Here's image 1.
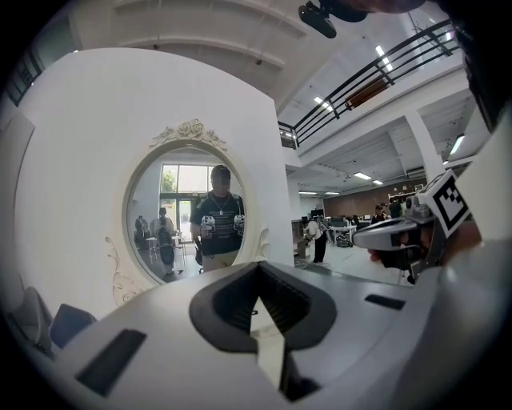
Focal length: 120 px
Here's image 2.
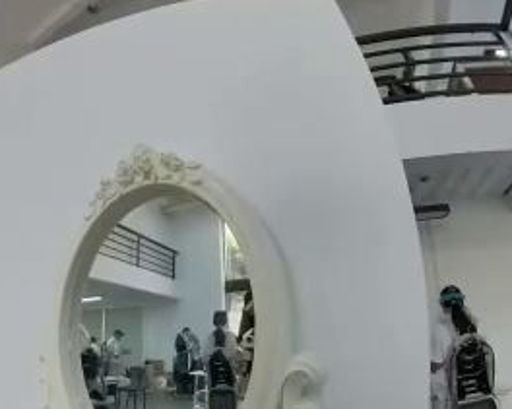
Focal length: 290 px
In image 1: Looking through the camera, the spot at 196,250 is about 1.4 ft away.
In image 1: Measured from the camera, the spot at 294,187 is 13.7 ft away.
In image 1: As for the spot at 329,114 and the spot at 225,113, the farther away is the spot at 329,114.
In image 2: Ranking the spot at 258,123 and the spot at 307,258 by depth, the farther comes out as the spot at 258,123.
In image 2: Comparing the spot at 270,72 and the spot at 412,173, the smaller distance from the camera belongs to the spot at 270,72.
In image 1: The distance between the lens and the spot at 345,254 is 10.7 ft.
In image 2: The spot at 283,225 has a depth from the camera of 1.6 ft.
